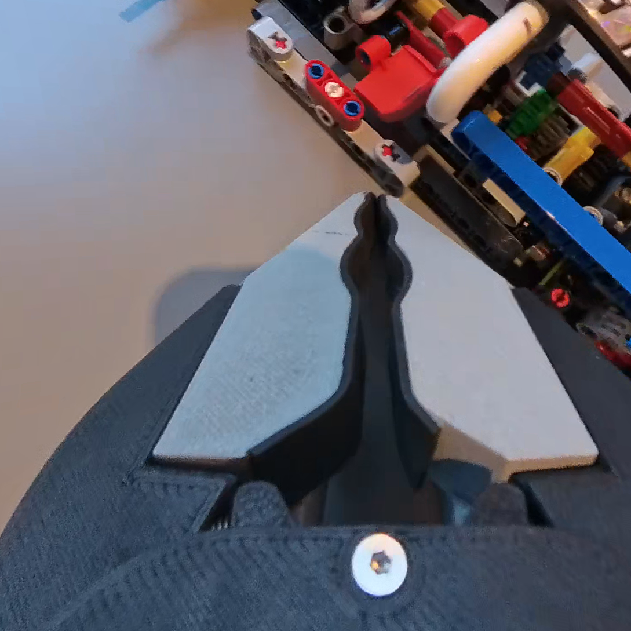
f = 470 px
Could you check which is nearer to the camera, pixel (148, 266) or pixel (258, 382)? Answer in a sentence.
Pixel (258, 382) sits closer.
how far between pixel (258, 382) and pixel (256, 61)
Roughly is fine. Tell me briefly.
Close to 0.12 m.
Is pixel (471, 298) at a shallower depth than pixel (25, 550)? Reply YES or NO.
NO
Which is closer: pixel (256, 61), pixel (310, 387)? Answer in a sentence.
Pixel (310, 387) is closer.
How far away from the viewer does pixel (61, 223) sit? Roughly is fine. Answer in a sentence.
Its depth is about 0.15 m.
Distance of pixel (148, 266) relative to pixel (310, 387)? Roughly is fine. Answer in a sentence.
My estimate is 0.09 m.
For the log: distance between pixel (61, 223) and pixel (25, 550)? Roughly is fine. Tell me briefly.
About 0.11 m apart.
